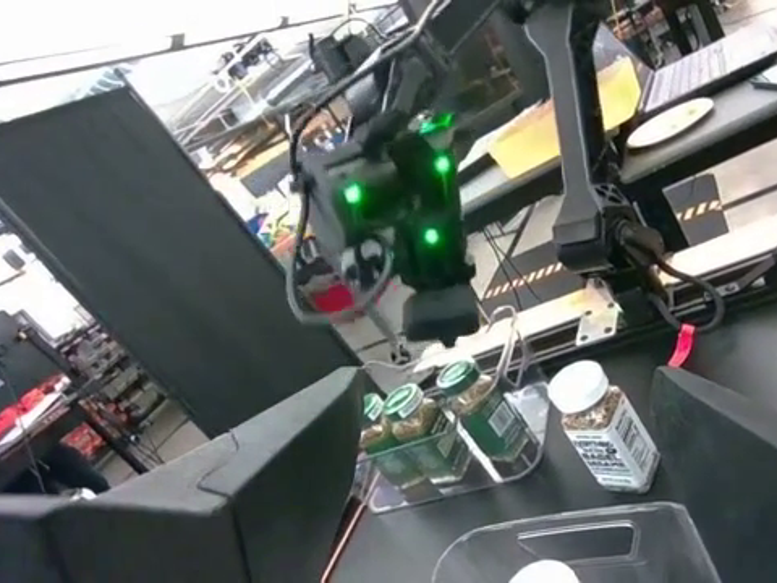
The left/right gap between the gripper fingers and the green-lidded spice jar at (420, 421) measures 5.6 centimetres left.
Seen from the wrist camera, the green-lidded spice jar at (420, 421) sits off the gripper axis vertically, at 25.0 centimetres down.
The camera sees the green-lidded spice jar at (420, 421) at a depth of 54.0 centimetres.
